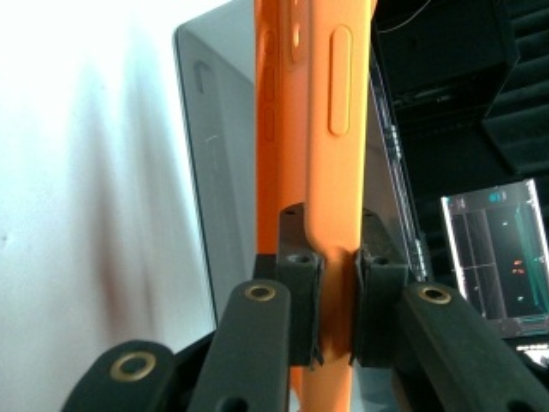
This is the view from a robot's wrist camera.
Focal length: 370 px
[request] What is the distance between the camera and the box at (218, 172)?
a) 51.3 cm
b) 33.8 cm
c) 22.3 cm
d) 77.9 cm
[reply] c)
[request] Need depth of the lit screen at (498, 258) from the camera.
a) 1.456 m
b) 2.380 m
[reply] a)
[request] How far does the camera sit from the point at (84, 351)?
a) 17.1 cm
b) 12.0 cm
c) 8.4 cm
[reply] b)
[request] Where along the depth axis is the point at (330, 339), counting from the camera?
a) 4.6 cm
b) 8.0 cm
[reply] b)
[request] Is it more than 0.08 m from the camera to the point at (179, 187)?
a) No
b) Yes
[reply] b)
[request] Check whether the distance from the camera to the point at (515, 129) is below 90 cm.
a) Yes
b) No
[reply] b)
